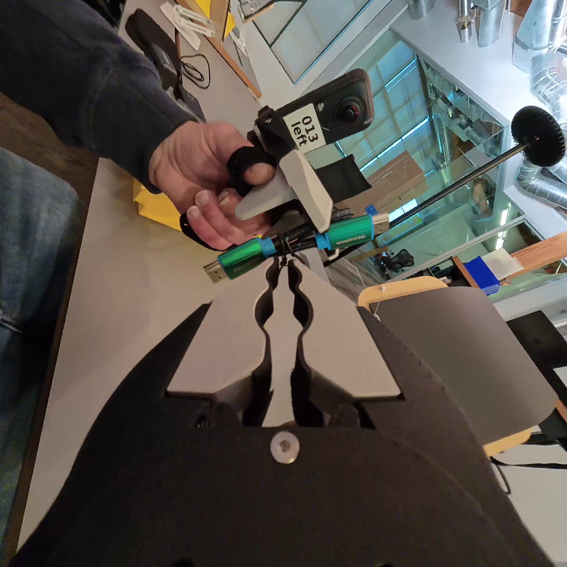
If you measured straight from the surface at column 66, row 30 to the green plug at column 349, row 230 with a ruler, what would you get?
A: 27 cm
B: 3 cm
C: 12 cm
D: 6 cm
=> A
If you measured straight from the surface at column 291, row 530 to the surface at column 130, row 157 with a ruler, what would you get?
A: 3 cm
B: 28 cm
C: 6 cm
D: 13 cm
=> B
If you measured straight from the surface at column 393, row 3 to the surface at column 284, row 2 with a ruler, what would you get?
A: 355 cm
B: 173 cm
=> B
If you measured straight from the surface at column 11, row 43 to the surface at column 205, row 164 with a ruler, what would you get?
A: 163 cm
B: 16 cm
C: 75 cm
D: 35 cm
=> B
